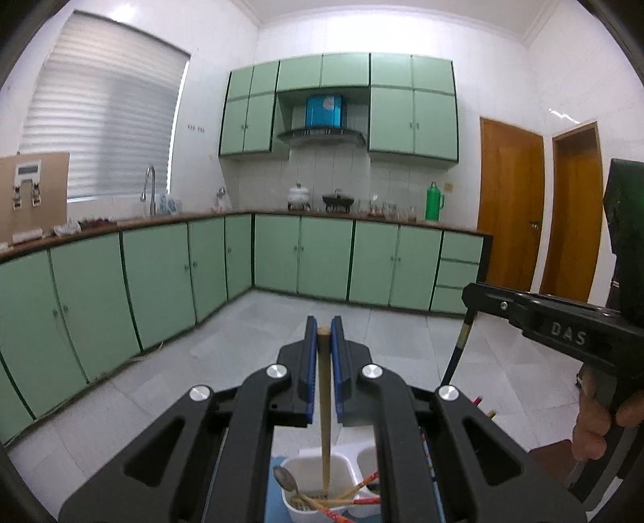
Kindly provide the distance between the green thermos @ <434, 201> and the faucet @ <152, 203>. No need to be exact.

218 cm

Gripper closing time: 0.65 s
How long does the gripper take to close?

0.65 s

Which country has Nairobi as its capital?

Nairobi is the capital of Kenya.

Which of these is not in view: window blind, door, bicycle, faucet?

Bicycle

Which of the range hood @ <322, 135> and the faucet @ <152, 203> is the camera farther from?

the range hood

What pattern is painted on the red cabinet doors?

The cabinets are plain green, not red

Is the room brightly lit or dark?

Brightly lit

